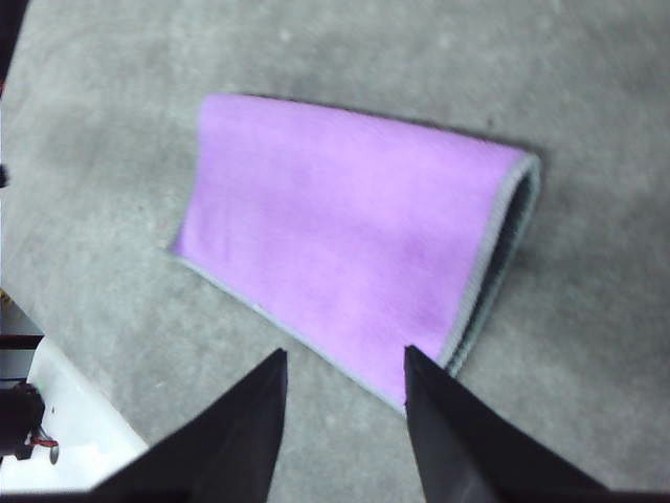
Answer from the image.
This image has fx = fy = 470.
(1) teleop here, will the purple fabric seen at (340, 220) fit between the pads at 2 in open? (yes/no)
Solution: No
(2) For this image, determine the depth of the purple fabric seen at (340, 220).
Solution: Somewhere near 0.256 m.
